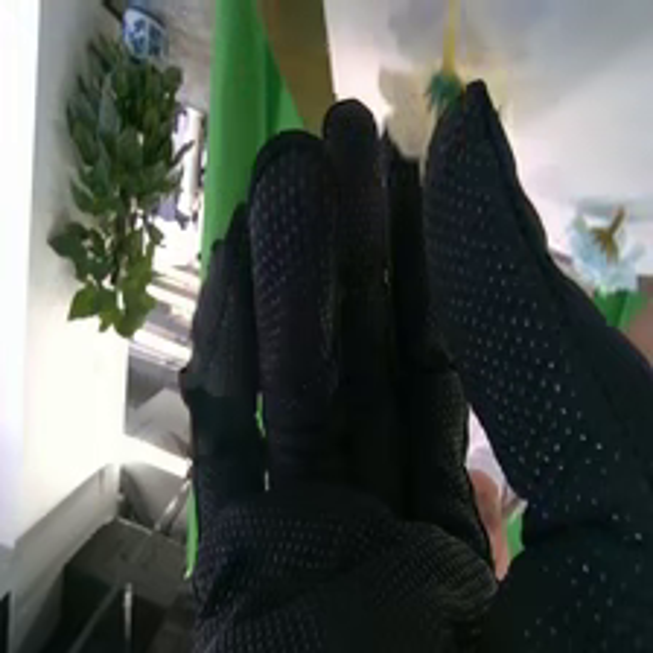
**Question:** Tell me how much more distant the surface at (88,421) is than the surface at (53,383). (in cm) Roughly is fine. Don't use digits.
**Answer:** thirty-five centimetres

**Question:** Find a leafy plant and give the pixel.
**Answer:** (118,182)

